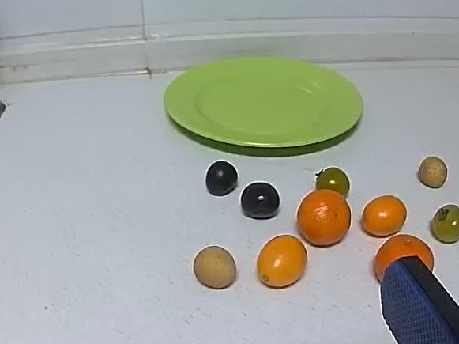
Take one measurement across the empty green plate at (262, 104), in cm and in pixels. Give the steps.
Real size ≈ 21.4 cm
Edge pixels: (163, 106), (363, 106)
Apparent size = 363 - 163 = 200 px
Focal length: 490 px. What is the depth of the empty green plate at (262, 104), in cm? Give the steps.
Depth = focal length · real size / apparent size = 490 · 21.4 / 200 = 52.4 cm
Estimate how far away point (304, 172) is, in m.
0.426
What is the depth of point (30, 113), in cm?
55.6
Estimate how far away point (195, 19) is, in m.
0.635
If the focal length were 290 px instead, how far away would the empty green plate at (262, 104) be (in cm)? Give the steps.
Depth = focal length · real size / apparent size = 290 · 21.4 / 200 = 31.0 cm
